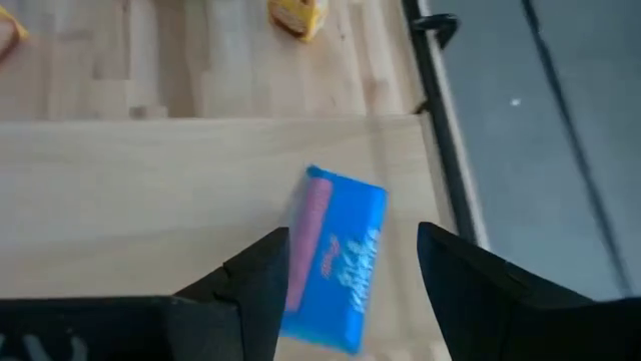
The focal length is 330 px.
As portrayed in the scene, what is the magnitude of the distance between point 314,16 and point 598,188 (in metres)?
1.78

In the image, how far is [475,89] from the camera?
158.4cm

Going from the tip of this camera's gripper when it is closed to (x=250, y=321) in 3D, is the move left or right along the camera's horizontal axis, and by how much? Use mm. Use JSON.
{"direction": "left", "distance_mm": 26}

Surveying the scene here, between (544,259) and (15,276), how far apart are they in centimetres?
170.0

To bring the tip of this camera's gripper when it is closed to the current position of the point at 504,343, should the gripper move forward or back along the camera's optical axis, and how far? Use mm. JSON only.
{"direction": "back", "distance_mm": 48}

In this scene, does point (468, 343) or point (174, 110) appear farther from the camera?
point (174, 110)

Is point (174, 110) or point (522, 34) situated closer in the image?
point (174, 110)

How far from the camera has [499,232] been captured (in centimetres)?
140.8

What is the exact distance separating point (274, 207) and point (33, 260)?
16.7 centimetres

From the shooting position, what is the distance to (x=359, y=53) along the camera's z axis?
0.49 m

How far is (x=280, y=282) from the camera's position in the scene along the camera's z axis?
3.44 inches

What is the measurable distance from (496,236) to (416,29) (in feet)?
3.88

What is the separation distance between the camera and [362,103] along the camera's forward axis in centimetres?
46.8

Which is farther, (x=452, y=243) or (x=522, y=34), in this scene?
(x=522, y=34)

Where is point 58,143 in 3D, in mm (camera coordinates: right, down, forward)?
(-202, -28, 241)

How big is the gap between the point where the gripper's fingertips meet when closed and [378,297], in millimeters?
167

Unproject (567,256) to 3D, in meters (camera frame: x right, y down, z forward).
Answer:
(1.082, 0.339, 1.441)

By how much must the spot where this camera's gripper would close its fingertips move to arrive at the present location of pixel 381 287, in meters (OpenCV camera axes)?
(0.033, 0.067, 0.149)

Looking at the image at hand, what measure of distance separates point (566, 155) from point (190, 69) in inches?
70.43

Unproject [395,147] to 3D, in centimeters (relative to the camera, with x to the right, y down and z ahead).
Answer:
(6.2, -3.0, 29.3)

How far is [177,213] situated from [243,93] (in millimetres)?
239

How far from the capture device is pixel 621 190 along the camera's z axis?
62.58 inches

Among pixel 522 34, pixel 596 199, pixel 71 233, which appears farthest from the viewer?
pixel 522 34

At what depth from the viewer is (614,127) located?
5.545 ft

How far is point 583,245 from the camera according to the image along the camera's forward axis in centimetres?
147.1

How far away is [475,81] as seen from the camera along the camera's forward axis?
159.7cm

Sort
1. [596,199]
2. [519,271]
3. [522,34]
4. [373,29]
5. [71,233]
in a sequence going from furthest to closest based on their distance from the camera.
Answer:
[522,34]
[596,199]
[373,29]
[71,233]
[519,271]
